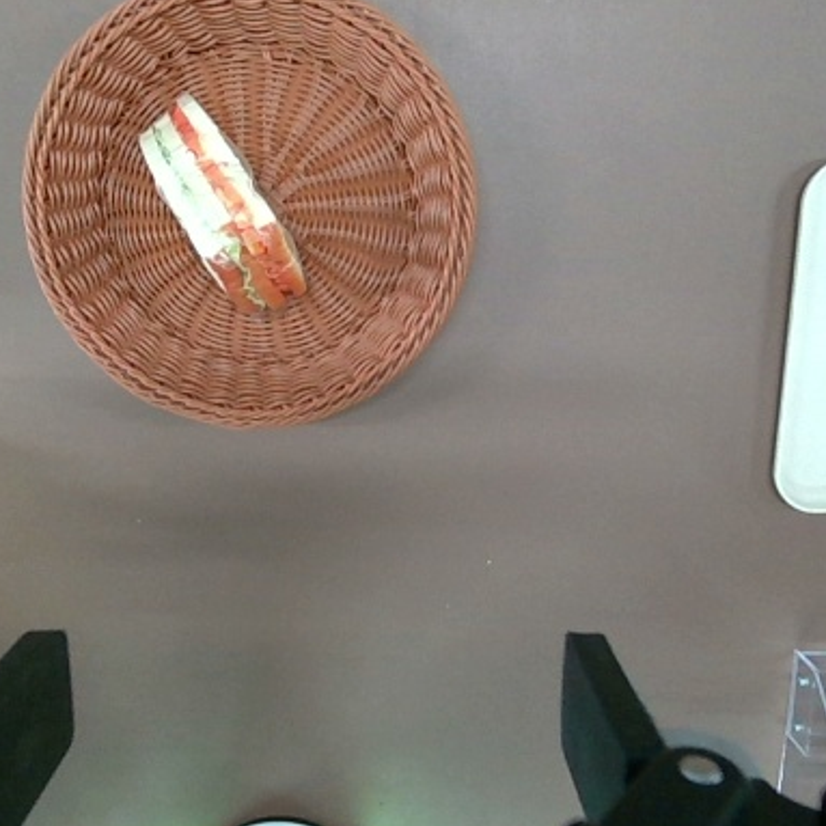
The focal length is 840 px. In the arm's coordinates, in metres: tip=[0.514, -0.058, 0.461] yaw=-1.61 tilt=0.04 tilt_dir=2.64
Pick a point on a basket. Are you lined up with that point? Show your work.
Basket: at (380, 313)
Where the gripper would land: (374, 328)
Offset right in the image ≈ 0.005 m
Offset up in the image ≈ 0.010 m
Image right, in the arm's axes = (cos(yaw), sin(yaw)) = (cos(-1.61), sin(-1.61)) = (-0.039, -0.999)
Image up, in the arm's axes = (-sin(yaw), cos(yaw)) = (0.999, -0.039)
Move = offset right × image right + offset up × image up = 0.005 × (-0.039, -0.999) + 0.010 × (0.999, -0.039) = (0.010, -0.005) m
Target = tip + move = (0.514, -0.058) + (0.010, -0.005) = (0.524, -0.063) m
Length of the move = √(0.010² + (-0.005)²) = 0.011 m
Lined up (within 0.02 m)? 0.011 < 0.02, so yes
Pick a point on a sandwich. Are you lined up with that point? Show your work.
Sandwich: at (221, 199)
Where the gripper would land: (374, 328)
Offset right in the image ≈ -0.086 m
Offset up in the image ≈ 0.090 m
Image right, in the arm's axes = (cos(yaw), sin(yaw)) = (cos(-1.61), sin(-1.61)) = (-0.039, -0.999)
Image up, in the arm's axes = (-sin(yaw), cos(yaw)) = (0.999, -0.039)
Move = offset right × image right + offset up × image up = -0.086 × (-0.039, -0.999) + 0.090 × (0.999, -0.039) = (0.093, 0.082) m
Target = tip + move = (0.514, -0.058) + (0.093, 0.082) = (0.607, 0.024) m
Length of the move = √(0.093² + 0.082²) = 0.124 m
Lined up (within 0.02 m)? 0.124 ≥ 0.02, so no
